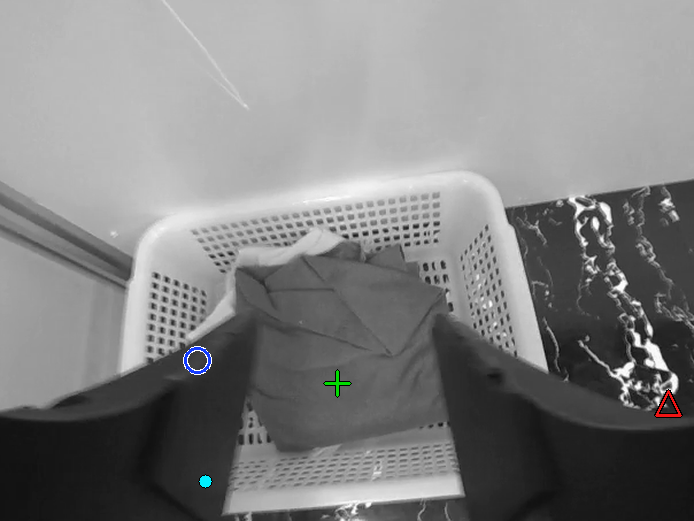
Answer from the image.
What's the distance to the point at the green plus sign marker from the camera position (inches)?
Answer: Roughly 16.5 inches.
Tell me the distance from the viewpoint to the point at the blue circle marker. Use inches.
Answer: Its depth is about 3.8 inches.
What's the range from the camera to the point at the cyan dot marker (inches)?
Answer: 3.9 inches or so.
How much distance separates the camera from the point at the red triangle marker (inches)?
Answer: 16.0 inches.
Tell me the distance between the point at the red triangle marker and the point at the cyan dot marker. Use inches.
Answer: Roughly 18.0 inches in a straight line.
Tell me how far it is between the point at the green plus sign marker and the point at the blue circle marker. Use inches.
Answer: They're about 13.2 inches apart.
